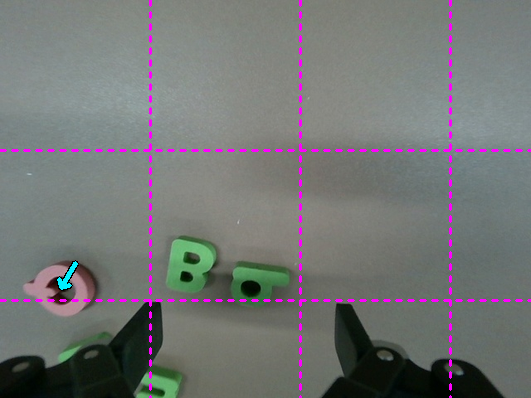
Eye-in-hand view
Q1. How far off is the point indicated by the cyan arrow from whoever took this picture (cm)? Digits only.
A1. 19.8

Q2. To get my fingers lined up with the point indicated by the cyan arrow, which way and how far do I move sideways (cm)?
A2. 11.8 to the left

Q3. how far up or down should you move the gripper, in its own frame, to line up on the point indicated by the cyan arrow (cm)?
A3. 0.6 up

